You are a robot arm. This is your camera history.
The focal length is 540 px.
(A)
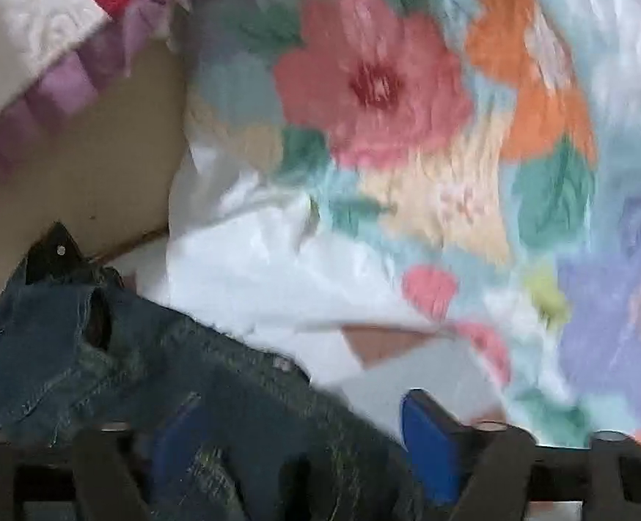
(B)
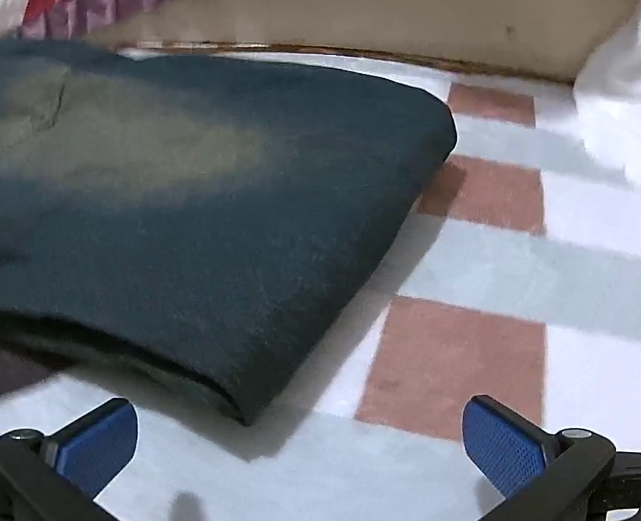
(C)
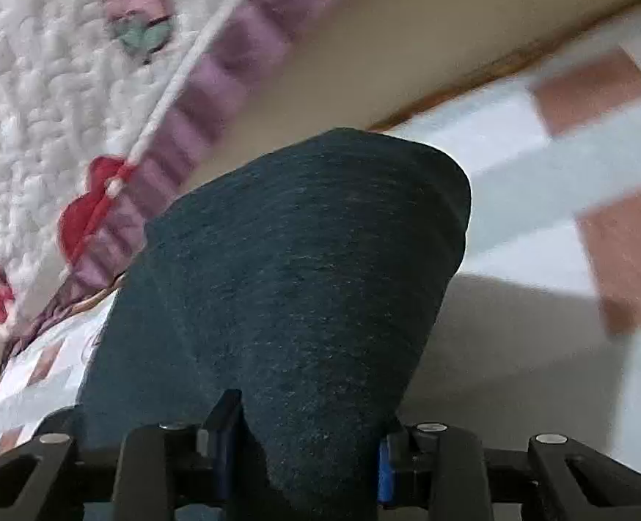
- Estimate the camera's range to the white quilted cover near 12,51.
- 407 millimeters
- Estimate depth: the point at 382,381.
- 108 millimeters
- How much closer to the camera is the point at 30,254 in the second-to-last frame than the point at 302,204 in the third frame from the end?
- 232 millimeters
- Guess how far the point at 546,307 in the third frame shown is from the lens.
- 207 millimeters
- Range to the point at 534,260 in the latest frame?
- 228 millimeters
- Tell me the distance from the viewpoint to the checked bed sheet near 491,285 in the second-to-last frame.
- 245 millimeters
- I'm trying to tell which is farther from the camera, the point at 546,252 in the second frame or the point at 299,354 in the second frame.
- the point at 546,252 in the second frame
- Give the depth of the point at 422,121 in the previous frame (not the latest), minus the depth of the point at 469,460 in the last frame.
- 195 millimeters
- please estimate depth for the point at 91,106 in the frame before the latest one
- 329 millimeters
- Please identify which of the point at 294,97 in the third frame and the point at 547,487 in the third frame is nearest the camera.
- the point at 547,487 in the third frame
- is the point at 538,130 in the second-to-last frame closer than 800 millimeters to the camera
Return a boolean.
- true
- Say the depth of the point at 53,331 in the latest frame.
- 644 millimeters
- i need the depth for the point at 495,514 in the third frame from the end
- 67 millimeters
